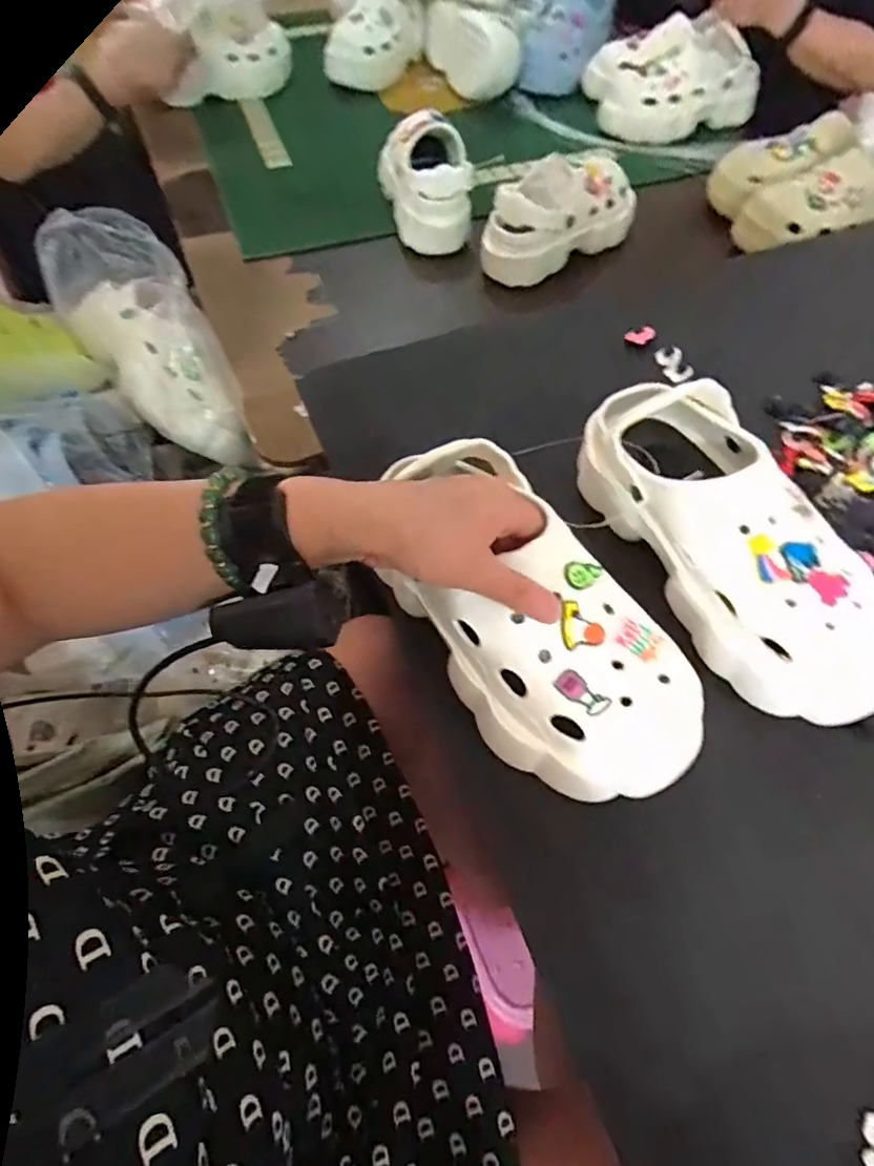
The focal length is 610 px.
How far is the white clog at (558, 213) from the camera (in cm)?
81.9
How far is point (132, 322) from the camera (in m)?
0.651
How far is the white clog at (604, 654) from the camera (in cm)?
38.5
